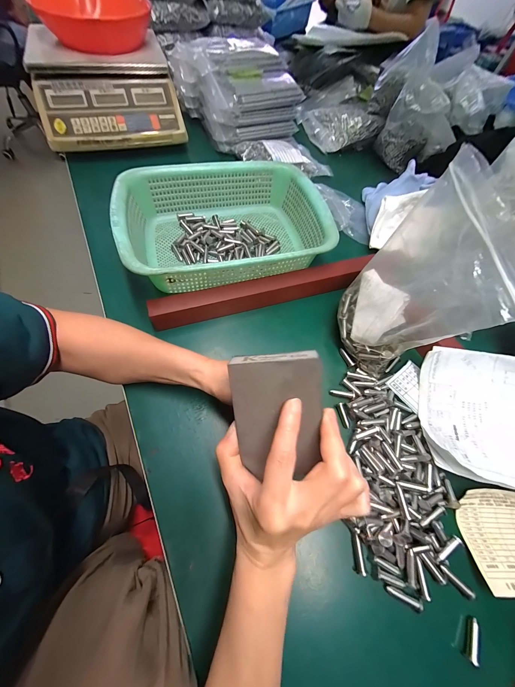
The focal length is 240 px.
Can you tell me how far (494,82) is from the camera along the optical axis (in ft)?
1.67

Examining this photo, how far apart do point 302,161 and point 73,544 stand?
73.0 centimetres

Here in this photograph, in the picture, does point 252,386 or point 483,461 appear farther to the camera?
point 483,461

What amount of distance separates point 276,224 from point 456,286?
1.089ft

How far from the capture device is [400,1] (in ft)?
2.86

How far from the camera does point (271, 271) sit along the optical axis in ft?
1.16

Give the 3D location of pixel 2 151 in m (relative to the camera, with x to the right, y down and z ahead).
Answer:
(-1.575, -1.186, 1.481)

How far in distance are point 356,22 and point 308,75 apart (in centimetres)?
46.0

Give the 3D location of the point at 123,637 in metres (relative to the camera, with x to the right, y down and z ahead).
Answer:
(-0.089, 0.196, 0.160)

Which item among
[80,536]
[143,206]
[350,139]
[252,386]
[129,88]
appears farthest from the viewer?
[350,139]

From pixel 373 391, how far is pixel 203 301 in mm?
246

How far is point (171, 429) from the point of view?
27.8cm

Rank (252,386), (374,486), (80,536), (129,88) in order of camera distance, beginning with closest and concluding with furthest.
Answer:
1. (252,386)
2. (374,486)
3. (80,536)
4. (129,88)

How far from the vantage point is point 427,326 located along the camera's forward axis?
218 mm

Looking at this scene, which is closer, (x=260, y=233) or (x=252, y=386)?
(x=252, y=386)

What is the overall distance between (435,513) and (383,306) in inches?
8.85

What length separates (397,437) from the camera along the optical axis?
0.890 feet

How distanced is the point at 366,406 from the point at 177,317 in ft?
0.88

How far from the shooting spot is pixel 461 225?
0.646 ft

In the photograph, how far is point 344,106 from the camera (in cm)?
57.5

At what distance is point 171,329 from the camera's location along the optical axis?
337 millimetres

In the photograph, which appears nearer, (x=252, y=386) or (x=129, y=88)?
(x=252, y=386)

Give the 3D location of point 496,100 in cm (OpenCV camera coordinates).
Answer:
(51.7, -52.5, 51.7)
